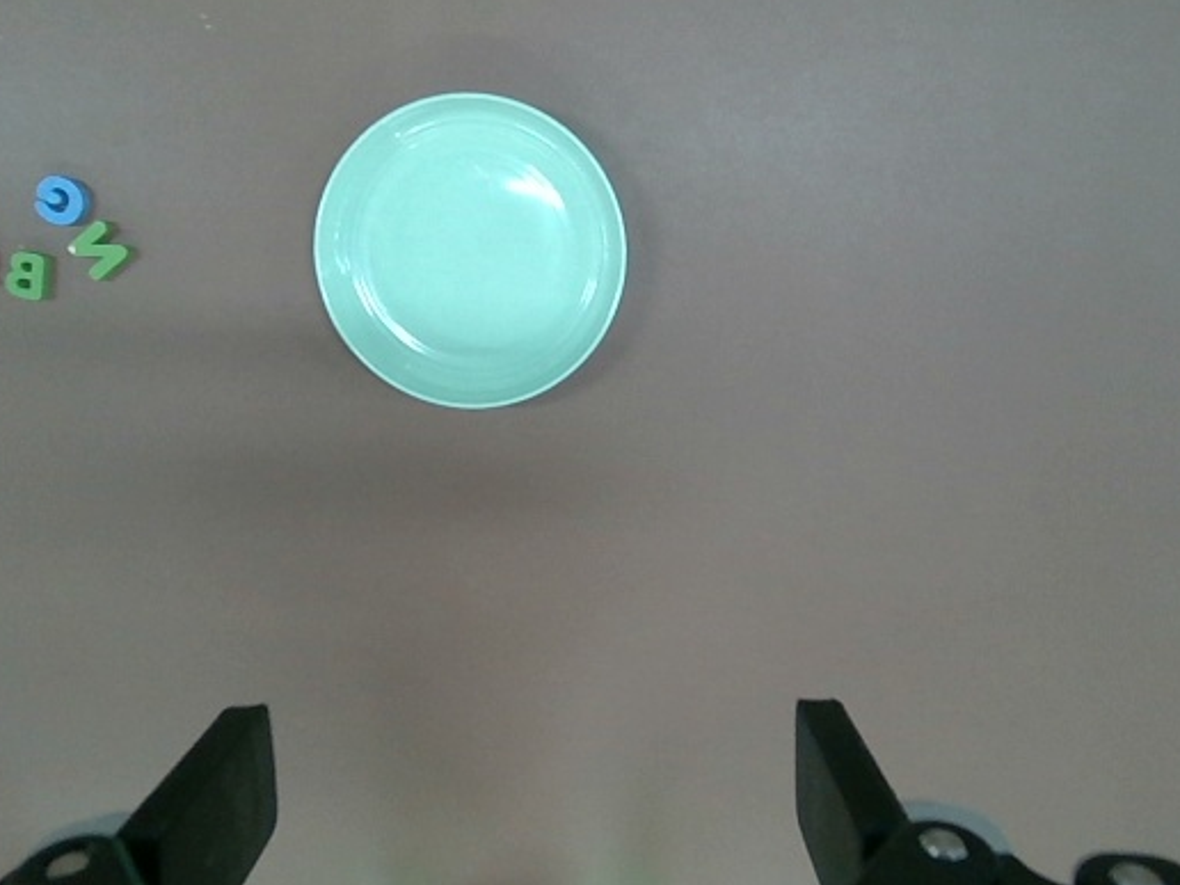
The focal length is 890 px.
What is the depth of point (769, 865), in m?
0.67
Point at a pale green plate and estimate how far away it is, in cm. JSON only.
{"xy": [467, 236], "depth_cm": 58.1}
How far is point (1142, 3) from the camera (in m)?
0.55
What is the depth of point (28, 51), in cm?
56.5
